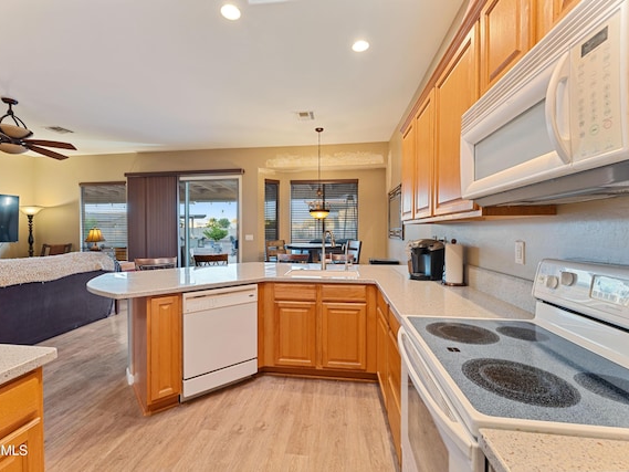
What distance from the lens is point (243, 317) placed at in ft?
7.67

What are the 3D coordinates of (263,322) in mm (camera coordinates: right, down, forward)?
(-432, 723, 2487)

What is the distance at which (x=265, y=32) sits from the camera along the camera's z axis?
2.35 metres

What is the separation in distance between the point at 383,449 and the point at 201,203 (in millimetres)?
5157

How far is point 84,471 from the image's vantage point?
1.51 metres

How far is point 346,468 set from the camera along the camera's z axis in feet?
5.25

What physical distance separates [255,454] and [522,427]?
156 centimetres

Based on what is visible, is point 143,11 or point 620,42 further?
point 143,11

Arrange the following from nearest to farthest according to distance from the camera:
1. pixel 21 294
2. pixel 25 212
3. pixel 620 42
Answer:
pixel 620 42, pixel 21 294, pixel 25 212

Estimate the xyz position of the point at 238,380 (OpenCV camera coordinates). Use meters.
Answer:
(-0.62, 1.18, 2.40)

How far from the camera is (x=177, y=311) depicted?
6.62ft

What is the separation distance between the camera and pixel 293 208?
617 centimetres

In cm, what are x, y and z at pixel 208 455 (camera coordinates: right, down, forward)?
(-60, 123, 165)

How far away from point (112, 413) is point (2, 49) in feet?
10.3

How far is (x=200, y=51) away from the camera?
256cm

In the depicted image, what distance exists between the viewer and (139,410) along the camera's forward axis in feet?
6.65

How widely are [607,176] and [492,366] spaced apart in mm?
543

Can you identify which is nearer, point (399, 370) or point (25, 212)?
point (399, 370)

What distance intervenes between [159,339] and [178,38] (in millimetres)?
2337

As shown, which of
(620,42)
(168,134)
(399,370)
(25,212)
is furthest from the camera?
(25,212)

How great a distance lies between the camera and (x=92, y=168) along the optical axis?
5979 millimetres

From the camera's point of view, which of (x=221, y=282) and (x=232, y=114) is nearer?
(x=221, y=282)

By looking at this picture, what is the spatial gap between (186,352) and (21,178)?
661cm
